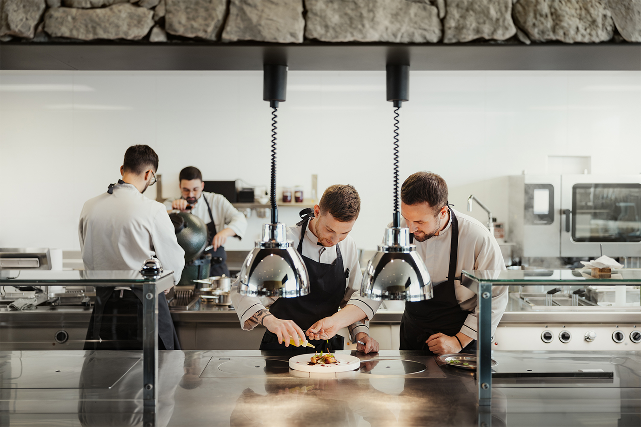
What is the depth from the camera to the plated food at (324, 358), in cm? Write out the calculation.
Opposite edges: (307, 363), (338, 361)
Real size parallel to the image plane: about 11.1 cm
Size in the image = sqrt((338 - 307)^2 + (363 - 361)^2) = 31 px
Focal length: about 520 px
Depth = focal length * real size / size in the image = 520 * 11.1 / 31 = 186.2 cm
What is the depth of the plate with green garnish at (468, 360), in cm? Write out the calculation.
Opposite edges: (438, 357), (497, 364)
Real size parallel to the image plane: about 21.8 cm
Size in the image = sqrt((497 - 438)^2 + (364 - 357)^2) = 59 px
Depth = focal length * real size / size in the image = 520 * 21.8 / 59 = 192.1 cm
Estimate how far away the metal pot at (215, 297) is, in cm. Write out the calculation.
Opposite edges: (199, 295), (231, 300)
Real size parallel to the image plane: about 20.6 cm
Size in the image = sqrt((231 - 199)^2 + (300 - 295)^2) = 32 px
Depth = focal length * real size / size in the image = 520 * 20.6 / 32 = 334.8 cm
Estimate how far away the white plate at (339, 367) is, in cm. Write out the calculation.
Opposite edges: (288, 363), (360, 363)
Real size parallel to the image plane: about 25.3 cm
Size in the image = 360 - 288 = 72 px
Depth = focal length * real size / size in the image = 520 * 25.3 / 72 = 182.7 cm
